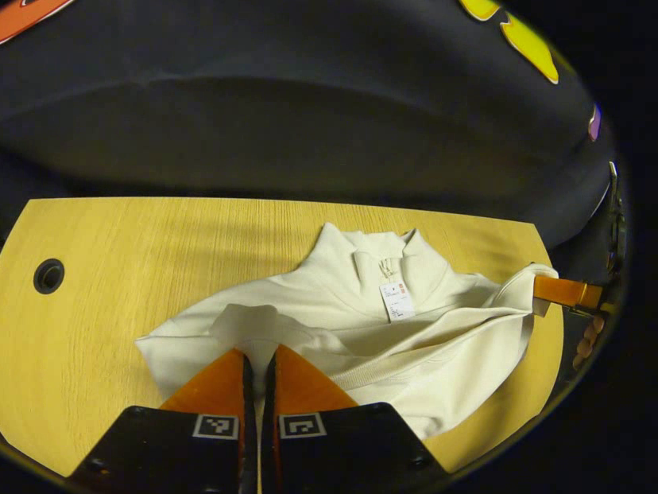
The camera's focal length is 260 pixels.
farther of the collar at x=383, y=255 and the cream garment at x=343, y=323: collar
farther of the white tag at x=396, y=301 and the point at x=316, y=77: white tag at x=396, y=301
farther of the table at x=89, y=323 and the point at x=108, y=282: point at x=108, y=282
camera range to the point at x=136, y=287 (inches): 8
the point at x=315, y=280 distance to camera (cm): 26
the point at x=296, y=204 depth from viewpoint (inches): 13
